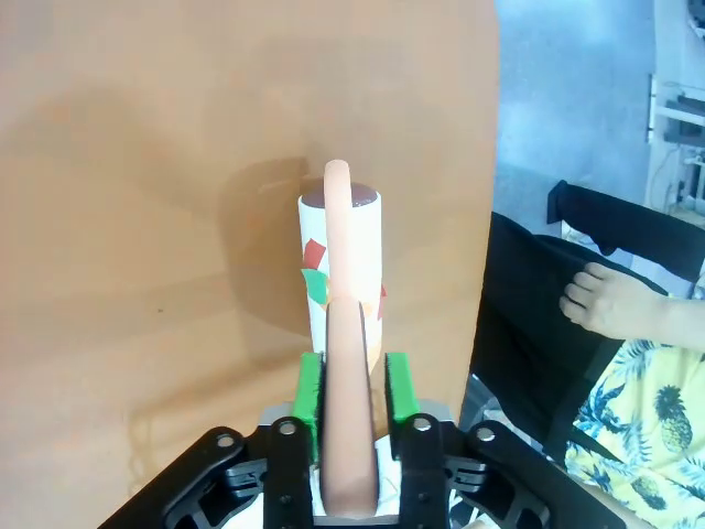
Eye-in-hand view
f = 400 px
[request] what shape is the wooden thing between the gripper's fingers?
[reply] long and rod-like
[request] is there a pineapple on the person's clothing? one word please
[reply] yes
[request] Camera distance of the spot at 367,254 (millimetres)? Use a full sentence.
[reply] The image puts the spot at 367,254 at a depth of 177 mm.
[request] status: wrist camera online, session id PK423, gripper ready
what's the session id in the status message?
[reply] the session id is PK423.
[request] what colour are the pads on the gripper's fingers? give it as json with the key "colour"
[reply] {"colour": "green"}
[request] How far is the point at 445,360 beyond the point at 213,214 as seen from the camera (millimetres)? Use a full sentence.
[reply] Taking the point at 213,214 as the reference, the point at 445,360 is farther away by 151 mm.
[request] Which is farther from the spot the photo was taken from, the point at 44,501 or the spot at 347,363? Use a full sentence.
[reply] Given the point at 44,501 and the spot at 347,363, the farther one from the lens is the point at 44,501.
